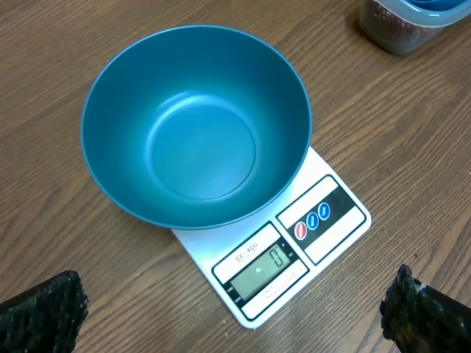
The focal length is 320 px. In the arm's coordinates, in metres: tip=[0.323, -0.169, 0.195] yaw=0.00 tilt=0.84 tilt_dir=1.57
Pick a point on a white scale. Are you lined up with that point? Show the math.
White scale: pixel (260, 256)
Going straight down, the gripper lands at: (239, 300)
Error right in the image: about 0.019 m
Error up in the image: about 0.036 m
Image right, in the arm's axes = (cos(yaw), sin(yaw)) = (cos(0.00), sin(0.00)) = (1.000, 0.000)
Image up, in the arm's axes = (-sin(yaw), cos(yaw)) = (0.000, 1.000)
Move = error right * image right + error up * image up = 0.019 * (1.000, 0.000) + 0.036 * (0.000, 1.000) = (0.019, 0.036) m
Goal = tip + move = (0.323, -0.169) + (0.019, 0.036) = (0.342, -0.133) m
Length of the move = sqrt(0.019^2 + 0.036^2) = 0.041 m
Lined up (within 0.02 m)? 0.041 >= 0.02, so no
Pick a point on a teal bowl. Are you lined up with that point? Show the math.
Teal bowl: pixel (196, 126)
Going straight down, the gripper lands at: (239, 300)
Error right in the image: about -0.041 m
Error up in the image: about 0.151 m
Image right, in the arm's axes = (cos(yaw), sin(yaw)) = (cos(0.00), sin(0.00)) = (1.000, 0.000)
Image up, in the arm's axes = (-sin(yaw), cos(yaw)) = (0.000, 1.000)
Move = error right * image right + error up * image up = -0.041 * (1.000, 0.000) + 0.151 * (0.000, 1.000) = (-0.041, 0.151) m
Goal = tip + move = (0.323, -0.169) + (-0.041, 0.151) = (0.282, -0.018) m
Length of the move = sqrt((-0.041)^2 + 0.151^2) = 0.156 m
Lined up (within 0.02 m)? 0.156 >= 0.02, so no
